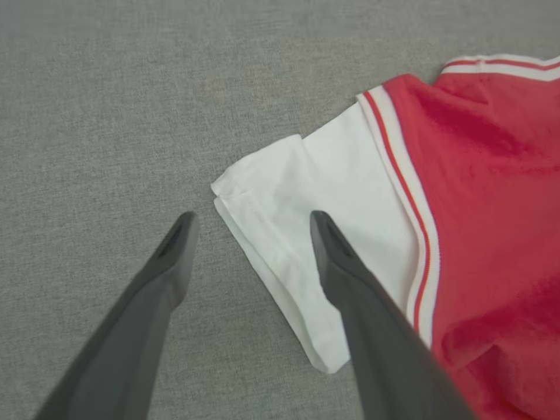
Tell me how far into the scene the spot at <69, 25> sits, measured from the camera.

around 17.1 centimeters

Give the depth of the spot at <467, 30> relative to the camera.

around 21.4 centimeters

How far off is the spot at <62, 198> from whoever took this picture?

around 15.5 centimeters

How far away does the spot at <394, 182> sit from the point where this was shot?

around 18.1 centimeters

